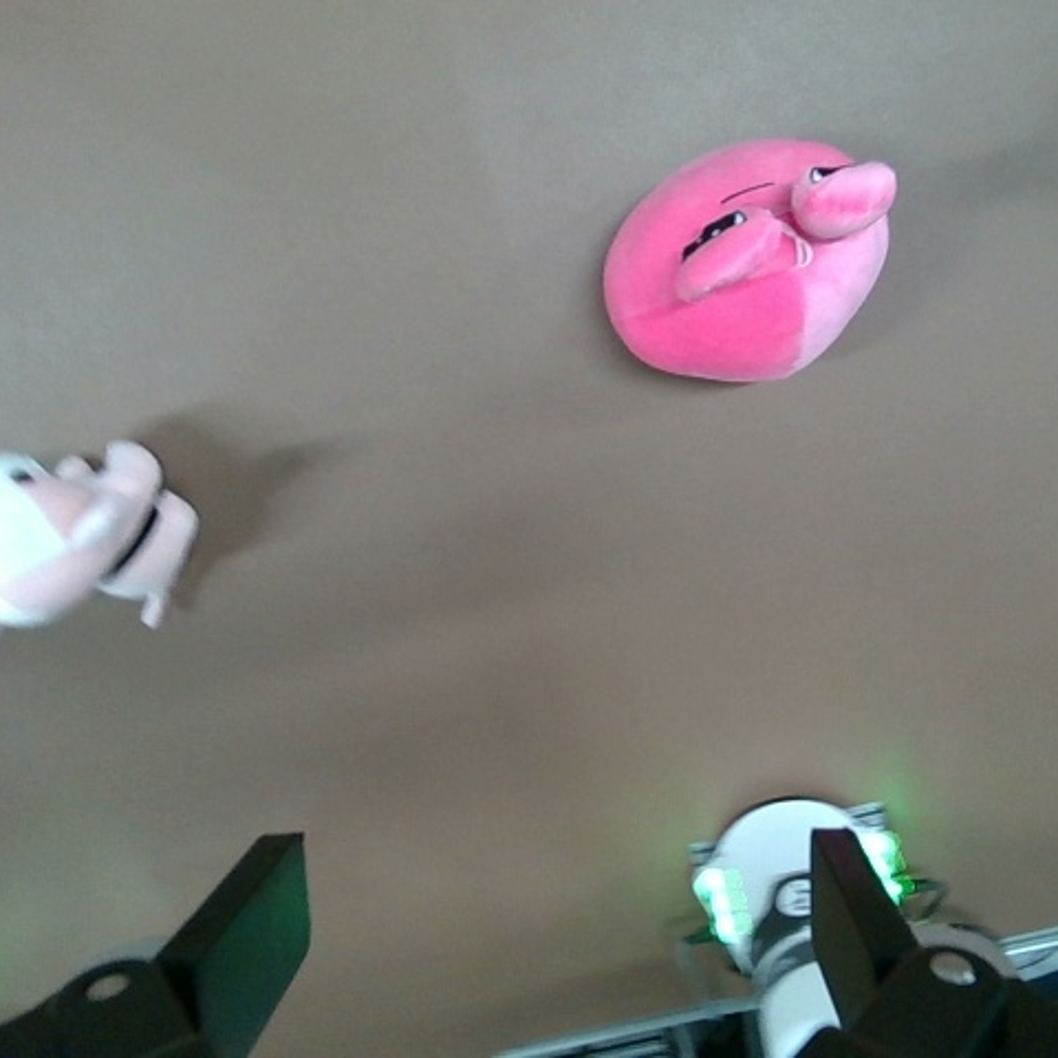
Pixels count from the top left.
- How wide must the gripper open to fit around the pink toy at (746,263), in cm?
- 16.9cm.
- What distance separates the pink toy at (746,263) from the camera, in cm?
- 45.0cm.
